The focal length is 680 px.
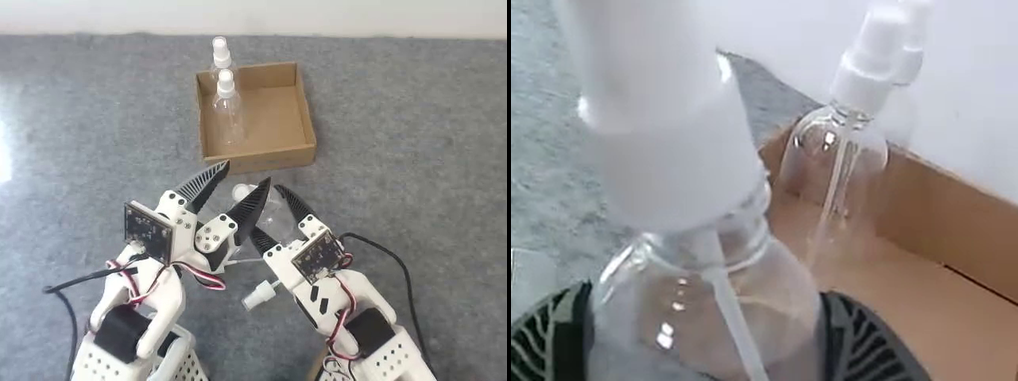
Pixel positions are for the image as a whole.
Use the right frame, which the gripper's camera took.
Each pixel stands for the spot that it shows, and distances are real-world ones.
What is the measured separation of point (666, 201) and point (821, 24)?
1.480 ft

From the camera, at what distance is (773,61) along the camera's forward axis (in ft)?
1.830

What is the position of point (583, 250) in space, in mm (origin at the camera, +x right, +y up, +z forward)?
(-88, -29, 328)

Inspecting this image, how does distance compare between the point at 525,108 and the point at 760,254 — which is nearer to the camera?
the point at 760,254

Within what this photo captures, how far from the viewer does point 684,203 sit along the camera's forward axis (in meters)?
0.096

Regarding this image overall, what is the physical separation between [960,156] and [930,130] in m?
0.028

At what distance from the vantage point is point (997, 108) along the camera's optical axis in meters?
0.473

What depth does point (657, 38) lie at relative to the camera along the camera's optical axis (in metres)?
0.085

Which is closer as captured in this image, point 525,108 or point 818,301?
point 818,301

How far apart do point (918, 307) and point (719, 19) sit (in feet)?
1.045

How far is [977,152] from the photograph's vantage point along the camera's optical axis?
490 mm

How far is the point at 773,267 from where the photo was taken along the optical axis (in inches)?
4.56

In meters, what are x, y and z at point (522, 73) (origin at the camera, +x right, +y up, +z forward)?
(-0.164, 0.079, 0.454)

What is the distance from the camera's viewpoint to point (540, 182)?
361 millimetres

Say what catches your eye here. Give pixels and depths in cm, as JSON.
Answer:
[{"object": "bottle", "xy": [675, 295], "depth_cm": 11.1}]

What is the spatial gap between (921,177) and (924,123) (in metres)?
0.140

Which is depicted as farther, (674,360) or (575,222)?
(575,222)

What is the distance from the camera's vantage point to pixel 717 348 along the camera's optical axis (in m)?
0.113
